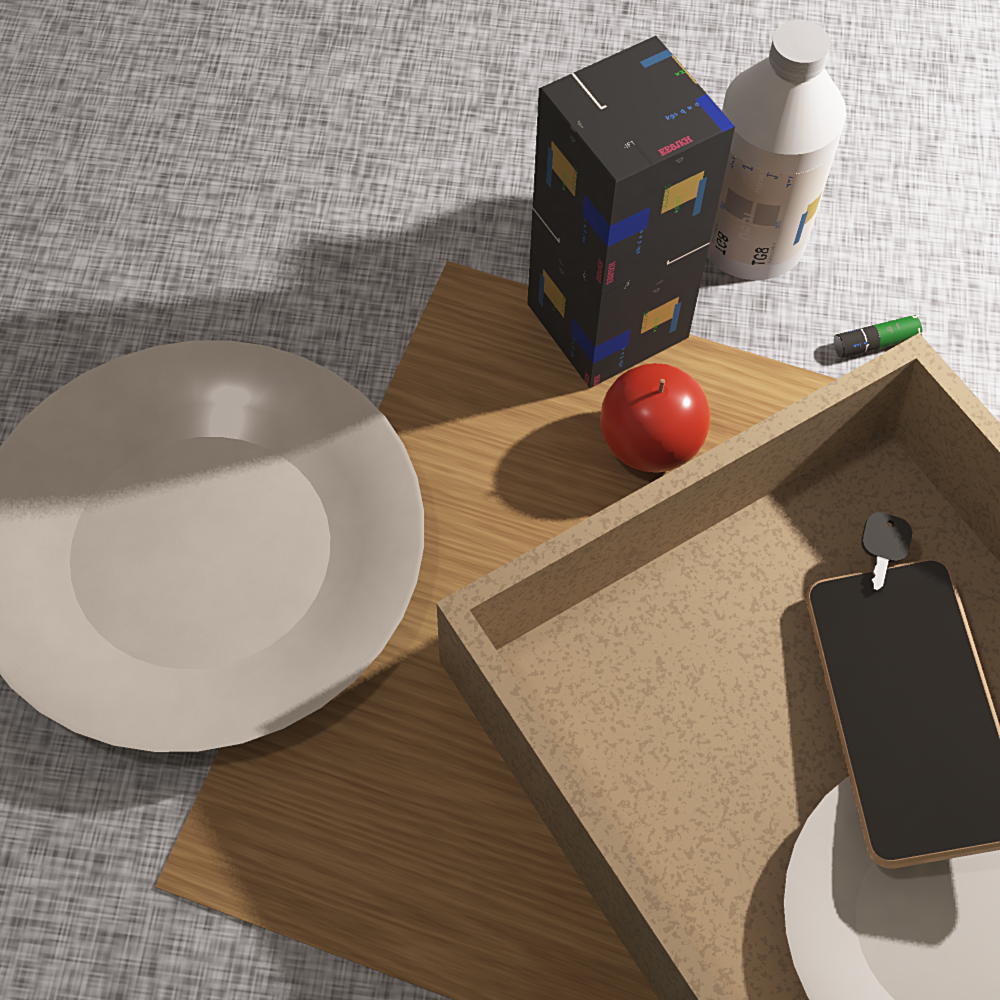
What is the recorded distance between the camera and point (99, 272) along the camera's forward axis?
3.031 ft

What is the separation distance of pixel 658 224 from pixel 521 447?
0.158m

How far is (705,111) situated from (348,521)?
286 millimetres

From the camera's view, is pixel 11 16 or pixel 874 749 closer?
pixel 874 749

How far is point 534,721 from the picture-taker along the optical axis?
71.4 cm

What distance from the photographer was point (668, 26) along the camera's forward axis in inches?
40.35

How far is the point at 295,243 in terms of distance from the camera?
0.936 m

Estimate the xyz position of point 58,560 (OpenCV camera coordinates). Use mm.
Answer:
(-237, 32, 826)

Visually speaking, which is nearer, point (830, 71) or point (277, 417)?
point (277, 417)

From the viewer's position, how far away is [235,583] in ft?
2.700

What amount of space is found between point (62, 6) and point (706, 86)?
431mm

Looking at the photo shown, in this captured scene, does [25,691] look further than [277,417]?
No

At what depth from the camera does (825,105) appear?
82.2 centimetres

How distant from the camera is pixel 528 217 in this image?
0.948m

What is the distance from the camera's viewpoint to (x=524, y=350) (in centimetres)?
90.1

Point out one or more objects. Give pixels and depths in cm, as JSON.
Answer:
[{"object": "key", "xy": [885, 543], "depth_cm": 81.0}, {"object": "plate", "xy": [201, 545], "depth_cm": 83.3}]

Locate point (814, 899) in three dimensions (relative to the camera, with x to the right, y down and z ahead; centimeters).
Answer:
(15.1, 19.1, 73.7)

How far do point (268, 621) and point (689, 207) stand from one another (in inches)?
12.09
